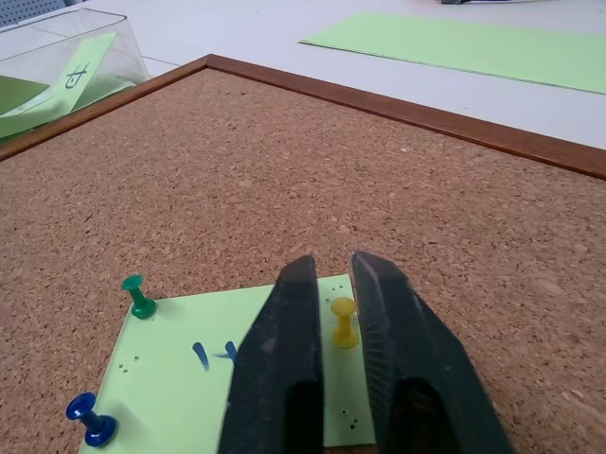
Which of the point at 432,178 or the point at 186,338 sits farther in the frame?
the point at 432,178

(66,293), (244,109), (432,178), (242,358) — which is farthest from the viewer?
(244,109)

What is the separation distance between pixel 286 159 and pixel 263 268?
0.226ft

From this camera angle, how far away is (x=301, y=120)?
0.21m

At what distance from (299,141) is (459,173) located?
0.08 metres

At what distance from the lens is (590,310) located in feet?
0.34

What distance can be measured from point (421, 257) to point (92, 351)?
0.366 ft

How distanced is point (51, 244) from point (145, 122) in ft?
0.35

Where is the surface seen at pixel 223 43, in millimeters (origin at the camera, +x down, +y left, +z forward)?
(-179, 73, 358)

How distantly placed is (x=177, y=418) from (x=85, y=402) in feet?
0.07

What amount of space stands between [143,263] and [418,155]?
0.13 meters

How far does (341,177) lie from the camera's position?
16.6 centimetres

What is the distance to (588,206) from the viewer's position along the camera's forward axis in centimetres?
13.5

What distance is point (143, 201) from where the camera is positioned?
17.0 centimetres

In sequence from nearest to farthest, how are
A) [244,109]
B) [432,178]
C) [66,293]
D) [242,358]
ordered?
[242,358] < [66,293] < [432,178] < [244,109]

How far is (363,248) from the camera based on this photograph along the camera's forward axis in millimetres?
133

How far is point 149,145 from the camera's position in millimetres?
210

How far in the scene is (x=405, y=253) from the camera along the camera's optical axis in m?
0.13

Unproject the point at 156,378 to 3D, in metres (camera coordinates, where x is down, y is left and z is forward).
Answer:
(0.044, 0.041, 0.105)

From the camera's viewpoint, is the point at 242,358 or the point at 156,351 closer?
the point at 242,358

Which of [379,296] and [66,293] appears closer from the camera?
[379,296]

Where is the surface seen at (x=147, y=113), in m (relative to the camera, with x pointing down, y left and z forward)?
(-0.075, 0.100, 0.243)

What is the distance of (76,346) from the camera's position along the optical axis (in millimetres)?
118
